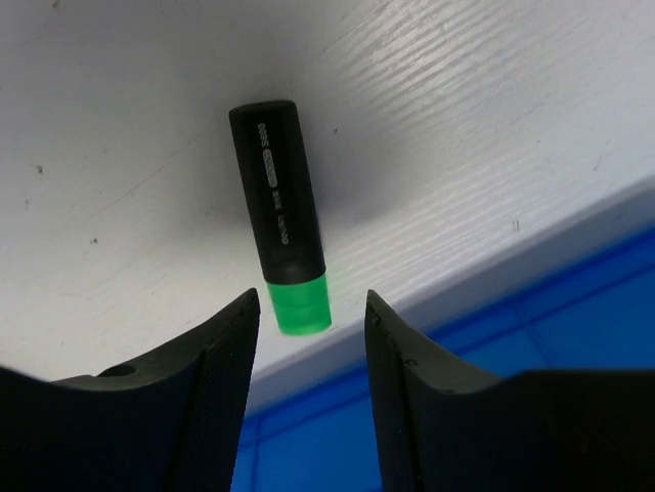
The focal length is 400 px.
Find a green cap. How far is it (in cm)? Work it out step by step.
Position in the image: (298, 308)
Edges: (274, 311), (329, 302)
Apparent size = √((329 - 274)² + (311 - 302)²) = 56 px
Actual size ≈ 2.5 cm
Distance from the camera = focal length · actual size / apparent size = 400 · 2.5 / 56 = 17.9 cm
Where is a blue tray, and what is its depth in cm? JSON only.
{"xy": [573, 338], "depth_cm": 17.1}
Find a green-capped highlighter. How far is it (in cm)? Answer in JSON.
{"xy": [276, 205], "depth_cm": 15.3}
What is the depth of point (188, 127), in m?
0.15
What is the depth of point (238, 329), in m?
0.11
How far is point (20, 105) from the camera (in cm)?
13.9
